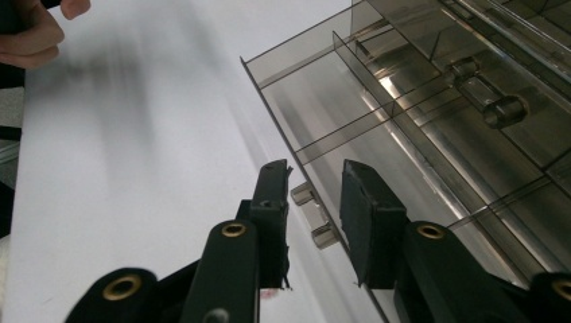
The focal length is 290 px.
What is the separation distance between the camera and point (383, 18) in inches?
7.30

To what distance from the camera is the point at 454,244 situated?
64mm

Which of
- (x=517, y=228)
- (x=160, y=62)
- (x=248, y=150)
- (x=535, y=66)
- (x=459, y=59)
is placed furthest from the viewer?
(x=160, y=62)

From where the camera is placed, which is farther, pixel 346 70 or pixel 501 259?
pixel 346 70

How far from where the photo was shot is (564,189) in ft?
0.370

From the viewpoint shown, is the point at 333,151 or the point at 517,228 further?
the point at 333,151

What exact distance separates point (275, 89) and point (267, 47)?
0.187 ft

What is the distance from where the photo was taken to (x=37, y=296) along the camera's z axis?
19.8 centimetres

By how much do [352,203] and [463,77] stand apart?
91 millimetres

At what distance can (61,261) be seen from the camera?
0.684 feet

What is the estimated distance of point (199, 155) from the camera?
0.234m

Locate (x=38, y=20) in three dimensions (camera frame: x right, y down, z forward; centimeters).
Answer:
(-21.0, -12.0, 24.7)

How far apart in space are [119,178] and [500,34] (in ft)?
0.846

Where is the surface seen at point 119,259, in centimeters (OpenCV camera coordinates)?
(-11.5, 6.8, 20.2)

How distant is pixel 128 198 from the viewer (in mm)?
225

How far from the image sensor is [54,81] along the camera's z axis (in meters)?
0.315

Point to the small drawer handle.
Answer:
[313, 216]

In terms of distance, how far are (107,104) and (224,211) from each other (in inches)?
6.96
